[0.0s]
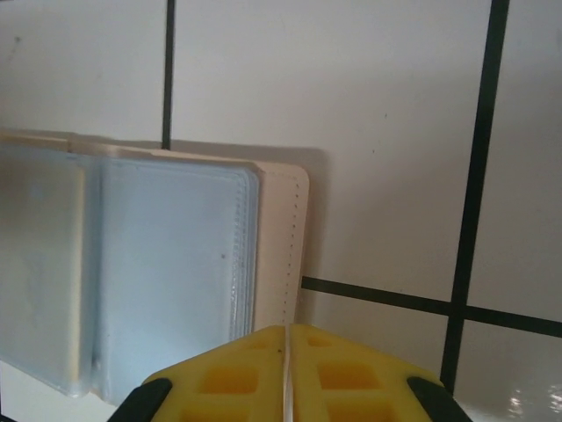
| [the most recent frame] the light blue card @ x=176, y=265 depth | 4.6 in |
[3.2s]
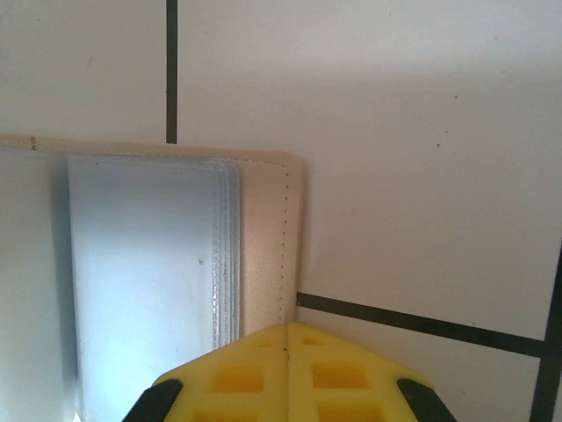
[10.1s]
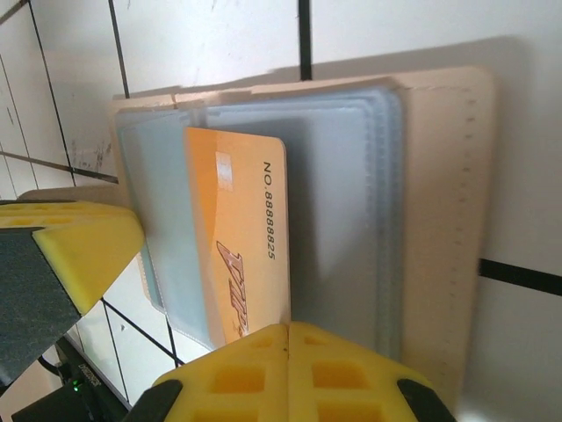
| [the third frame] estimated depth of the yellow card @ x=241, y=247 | 4.0 in |
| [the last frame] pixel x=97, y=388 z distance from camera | 12.9 in |
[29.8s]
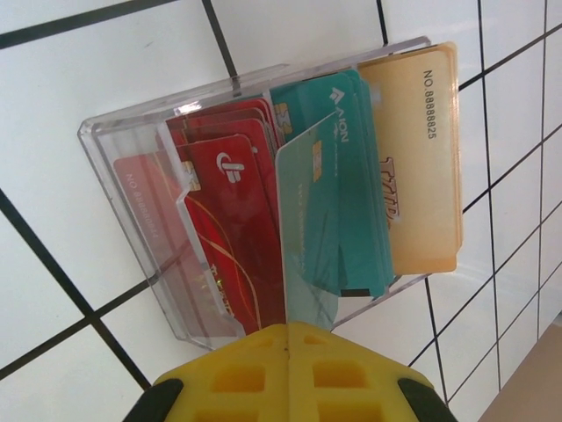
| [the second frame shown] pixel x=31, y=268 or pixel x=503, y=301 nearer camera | pixel x=503, y=301 |
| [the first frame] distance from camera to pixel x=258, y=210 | 4.2 in |
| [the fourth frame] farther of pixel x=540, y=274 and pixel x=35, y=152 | pixel x=540, y=274 |
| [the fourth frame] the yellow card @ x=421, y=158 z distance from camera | 5.3 in |
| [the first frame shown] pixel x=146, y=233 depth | 4.8 in |
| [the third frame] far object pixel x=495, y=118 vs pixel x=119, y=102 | pixel x=119, y=102 |
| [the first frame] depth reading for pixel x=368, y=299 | 4.0 in |
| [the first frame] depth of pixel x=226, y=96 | 4.4 in |
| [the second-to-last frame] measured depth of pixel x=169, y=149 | 5.0 in |
